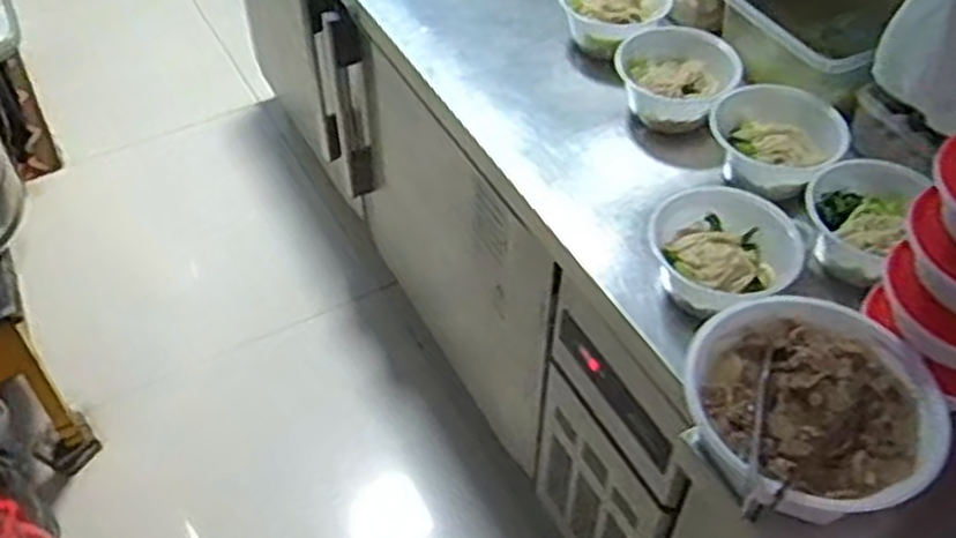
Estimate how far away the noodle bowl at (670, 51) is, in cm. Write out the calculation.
Edges: (614, 67), (743, 67)
Physical span ≈ 18.5 cm
Apparent span = 743 - 614 = 129 px
Focal length ≈ 900 px
Depth = focal length × physical span / apparent span = 900 × 18.5 / 129 = 129.1 cm
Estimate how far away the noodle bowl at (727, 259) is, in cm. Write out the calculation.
Edges: (660, 279), (800, 232)
Physical span ≈ 17.3 cm
Apparent span = √((800 - 660)² + (279 - 232)²) = 148 px
Depth = focal length × physical span / apparent span = 900 × 17.3 / 148 = 105.2 cm
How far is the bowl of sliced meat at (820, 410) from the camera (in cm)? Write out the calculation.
Edges: (688, 408), (949, 408)
Physical span ≈ 26.5 cm
Apparent span = 949 - 688 = 261 px
Depth = focal length × physical span / apparent span = 900 × 26.5 / 261 = 91.4 cm
